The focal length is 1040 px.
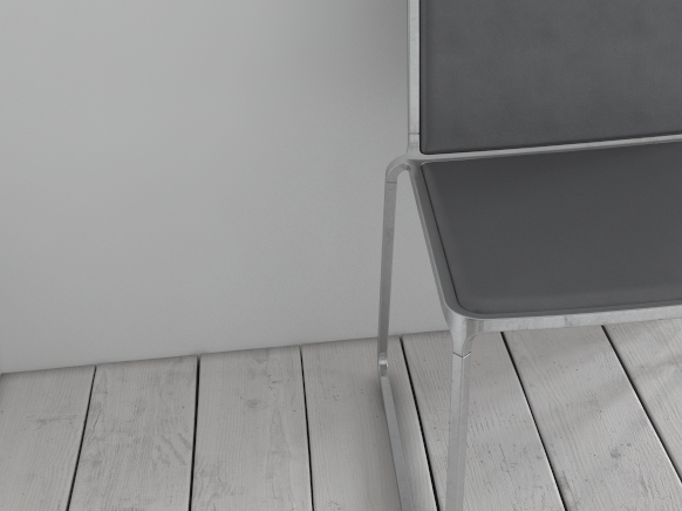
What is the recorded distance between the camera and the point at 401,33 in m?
1.52

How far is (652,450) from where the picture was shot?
1528 millimetres

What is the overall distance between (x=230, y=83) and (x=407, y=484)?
25.0 inches

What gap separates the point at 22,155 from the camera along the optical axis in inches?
62.1

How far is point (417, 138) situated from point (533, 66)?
183 mm

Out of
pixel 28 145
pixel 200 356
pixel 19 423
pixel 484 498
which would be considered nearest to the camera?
pixel 484 498

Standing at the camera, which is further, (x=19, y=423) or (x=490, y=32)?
(x=19, y=423)

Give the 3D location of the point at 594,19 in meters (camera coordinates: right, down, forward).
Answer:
(0.34, -0.31, 1.36)

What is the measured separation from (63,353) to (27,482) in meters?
0.27

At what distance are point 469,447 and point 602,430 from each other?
205mm

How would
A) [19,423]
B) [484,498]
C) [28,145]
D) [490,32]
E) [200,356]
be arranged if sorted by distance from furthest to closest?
1. [200,356]
2. [19,423]
3. [28,145]
4. [484,498]
5. [490,32]

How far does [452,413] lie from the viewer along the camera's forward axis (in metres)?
1.12

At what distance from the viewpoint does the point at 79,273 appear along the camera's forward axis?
169 centimetres

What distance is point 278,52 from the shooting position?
152 centimetres

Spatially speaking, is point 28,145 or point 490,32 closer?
point 490,32

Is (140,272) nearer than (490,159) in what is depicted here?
No

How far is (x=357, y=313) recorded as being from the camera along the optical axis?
1.78 meters

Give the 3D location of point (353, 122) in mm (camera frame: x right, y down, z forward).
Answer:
(19, -205, 1589)

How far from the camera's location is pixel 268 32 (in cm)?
150

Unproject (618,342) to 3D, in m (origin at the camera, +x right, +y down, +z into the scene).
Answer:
(0.47, 0.15, 1.75)

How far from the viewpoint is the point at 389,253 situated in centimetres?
152

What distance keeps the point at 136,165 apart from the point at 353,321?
457mm

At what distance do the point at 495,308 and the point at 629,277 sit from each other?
0.16 metres
